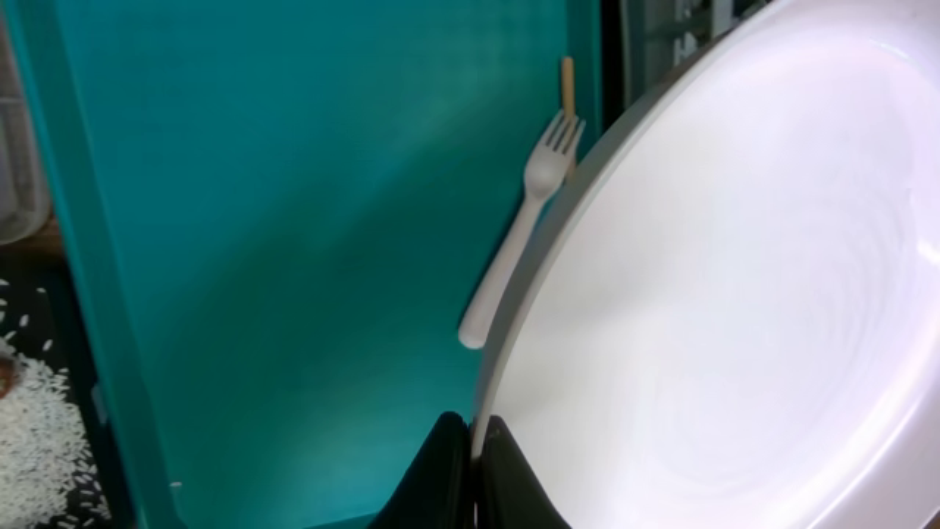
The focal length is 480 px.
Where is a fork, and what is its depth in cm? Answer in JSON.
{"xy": [552, 153], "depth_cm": 30.0}
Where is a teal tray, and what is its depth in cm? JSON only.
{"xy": [285, 138], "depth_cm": 27.0}
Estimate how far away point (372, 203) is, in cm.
28.7
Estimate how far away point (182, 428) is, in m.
0.288
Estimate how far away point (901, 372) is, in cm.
15.2
